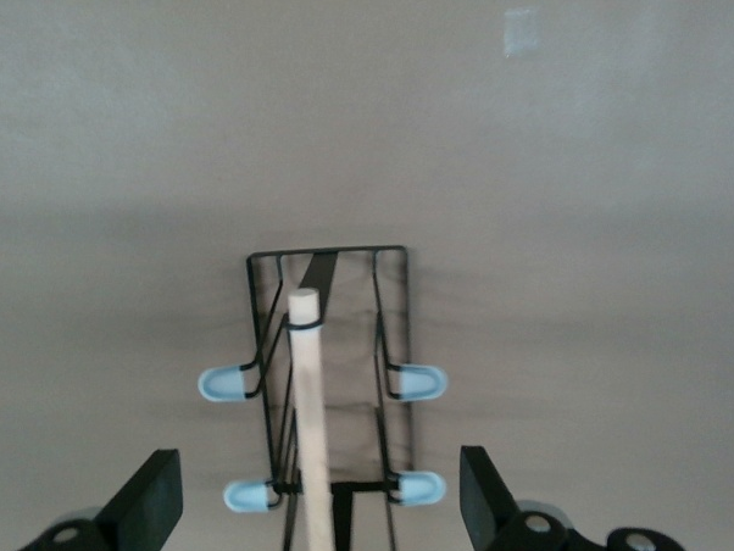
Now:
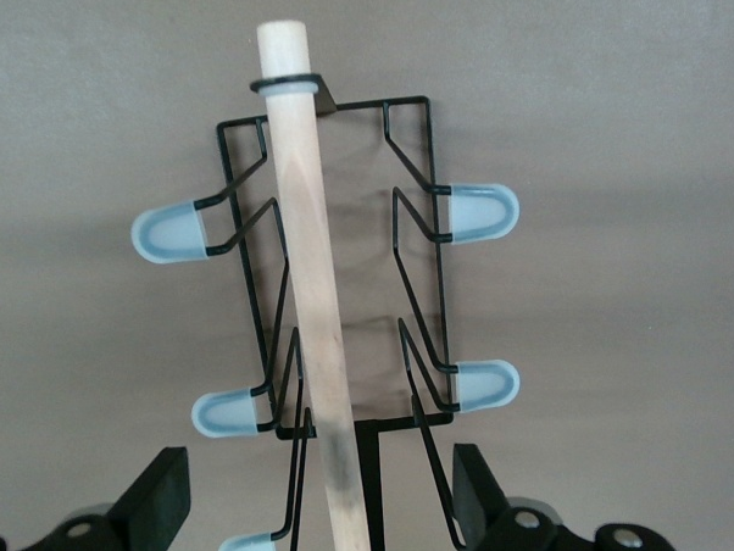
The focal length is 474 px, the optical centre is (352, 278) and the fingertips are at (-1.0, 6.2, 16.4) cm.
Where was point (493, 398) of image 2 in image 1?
[426, 497]
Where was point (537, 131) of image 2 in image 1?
[488, 275]
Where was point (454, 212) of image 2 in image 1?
[402, 381]
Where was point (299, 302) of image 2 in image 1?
[301, 443]
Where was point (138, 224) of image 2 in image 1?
[203, 377]
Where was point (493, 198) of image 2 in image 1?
[428, 375]
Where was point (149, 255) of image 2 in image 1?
[207, 395]
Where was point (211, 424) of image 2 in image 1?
[236, 502]
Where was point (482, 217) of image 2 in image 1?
[421, 385]
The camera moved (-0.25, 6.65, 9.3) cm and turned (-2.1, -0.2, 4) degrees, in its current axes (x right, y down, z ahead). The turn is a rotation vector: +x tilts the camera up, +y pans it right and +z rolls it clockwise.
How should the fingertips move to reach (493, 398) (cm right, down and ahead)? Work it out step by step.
Same point in image 1: (426, 497)
Lens distortion: small
Without the rotation = (426, 497) rotated by (2.1, 0.2, -4) degrees = (441, 471)
Shift in y = 471 - 398 = 73 px
Pixels from centre = 471 - 278 = 193 px
Depth = (focal length * move down - pixels from centre * move ahead) / shift = (474 * 6.65 - 193 * 9.3) / 73 = (3152.1 - 1794.9) / 73 = 1357.2 / 73 = 18.6 cm
Right of the camera = (x - centre x) * depth / focal length = (493 - 352) * 18.6 / 474 = 5.5 cm
Down from the camera = (y - centre y) * depth / focal length = (398 - 278) * 18.6 / 474 = 4.7 cm
Offset = (right, down, depth) - fingertips = (5.5, 4.7, 18.6) - (-1.0, 6.2, 16.4) = (6.5, -1.5, 2.2) cm
Between the fingers? no
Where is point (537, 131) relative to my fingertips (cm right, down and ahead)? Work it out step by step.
Same point in image 1: (488, 275)
Lens distortion: small
Without the rotation = (488, 275) rotated by (2.1, 0.2, -4) degrees = (489, 248)
Shift in y = 248 - 131 = 117 px
Pixels from centre = 248 - 278 = -30 px
Depth = (focal length * move down - pixels from centre * move ahead) / shift = (474 * 6.65 - (-30) * 9.3) / 117 = (3152.1 - (-279)) / 117 = 3431.1 / 117 = 29.3 cm
Right of the camera = (x - centre x) * depth / focal length = (537 - 352) * 29.3 / 474 = 11.4 cm
Down from the camera = (y - centre y) * depth / focal length = (131 - 278) * 29.3 / 474 = -9.1 cm
Offset = (right, down, depth) - fingertips = (11.4, -9.1, 29.3) - (-1.0, 6.2, 16.4) = (12.4, -15.3, 12.9) cm
Between the fingers? no
